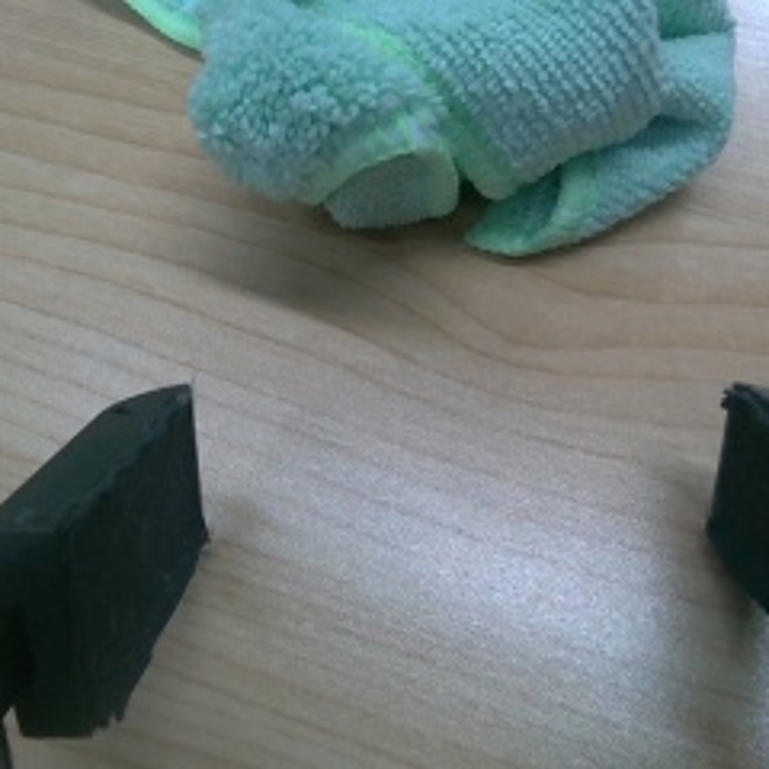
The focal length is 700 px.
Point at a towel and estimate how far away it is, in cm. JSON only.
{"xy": [376, 104], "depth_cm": 9.7}
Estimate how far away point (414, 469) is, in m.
0.109
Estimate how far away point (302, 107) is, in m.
0.098
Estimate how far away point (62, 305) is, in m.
0.129
